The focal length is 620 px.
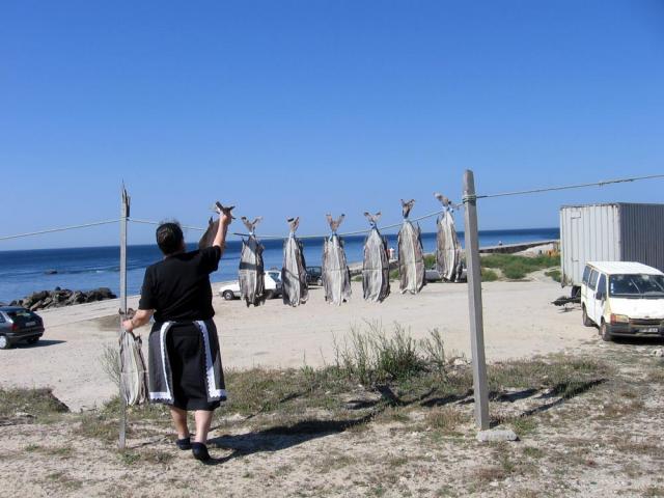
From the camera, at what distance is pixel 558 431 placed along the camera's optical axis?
668cm

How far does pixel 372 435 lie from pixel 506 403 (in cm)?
217

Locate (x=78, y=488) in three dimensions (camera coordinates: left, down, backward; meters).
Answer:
(2.18, 2.06, -5.38)

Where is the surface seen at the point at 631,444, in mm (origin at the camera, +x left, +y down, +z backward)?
(-2932, 1916, -6121)

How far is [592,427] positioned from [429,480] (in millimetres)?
2440

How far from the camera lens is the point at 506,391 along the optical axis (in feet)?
28.2

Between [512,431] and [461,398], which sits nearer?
[512,431]

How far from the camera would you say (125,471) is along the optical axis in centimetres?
576

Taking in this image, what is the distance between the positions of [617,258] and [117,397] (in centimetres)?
1685

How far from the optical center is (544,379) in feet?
30.1

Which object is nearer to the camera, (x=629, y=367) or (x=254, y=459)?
(x=254, y=459)

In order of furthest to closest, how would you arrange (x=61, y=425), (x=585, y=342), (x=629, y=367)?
(x=585, y=342) > (x=629, y=367) > (x=61, y=425)

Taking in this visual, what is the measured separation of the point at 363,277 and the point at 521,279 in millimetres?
32195

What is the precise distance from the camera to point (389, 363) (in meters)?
9.55

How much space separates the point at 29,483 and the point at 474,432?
14.3 feet

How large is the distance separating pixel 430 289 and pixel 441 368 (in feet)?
77.4

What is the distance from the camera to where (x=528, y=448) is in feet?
20.0

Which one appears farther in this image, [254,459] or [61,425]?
[61,425]

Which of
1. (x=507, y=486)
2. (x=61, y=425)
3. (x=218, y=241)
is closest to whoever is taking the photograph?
(x=507, y=486)

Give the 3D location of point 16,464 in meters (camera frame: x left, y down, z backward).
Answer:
(3.03, 2.06, -5.99)

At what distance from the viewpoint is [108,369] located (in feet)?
35.4

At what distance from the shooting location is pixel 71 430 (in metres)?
7.31

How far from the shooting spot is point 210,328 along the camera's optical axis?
5.88 m
